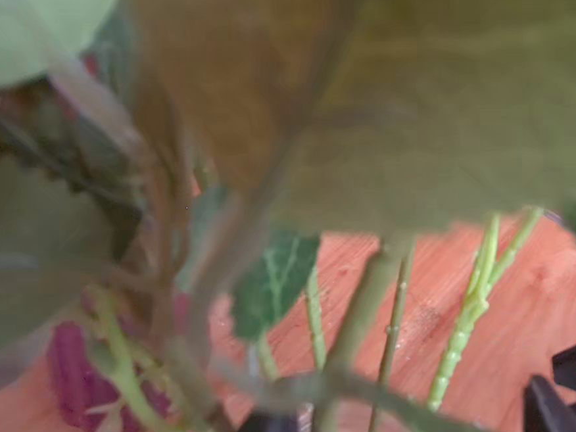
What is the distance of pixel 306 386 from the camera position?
0.102 meters

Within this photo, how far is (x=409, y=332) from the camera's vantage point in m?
0.438

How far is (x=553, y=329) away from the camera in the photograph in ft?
1.415

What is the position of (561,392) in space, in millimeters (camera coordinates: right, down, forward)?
(164, 101, 249)

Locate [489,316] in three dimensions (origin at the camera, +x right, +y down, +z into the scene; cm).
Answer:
(21.2, 10.0, 44.5)

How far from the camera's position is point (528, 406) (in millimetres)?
86

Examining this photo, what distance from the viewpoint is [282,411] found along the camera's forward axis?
0.307 ft

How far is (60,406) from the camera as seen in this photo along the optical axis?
16.24 inches

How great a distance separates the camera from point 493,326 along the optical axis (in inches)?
17.20

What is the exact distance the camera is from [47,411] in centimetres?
41.1
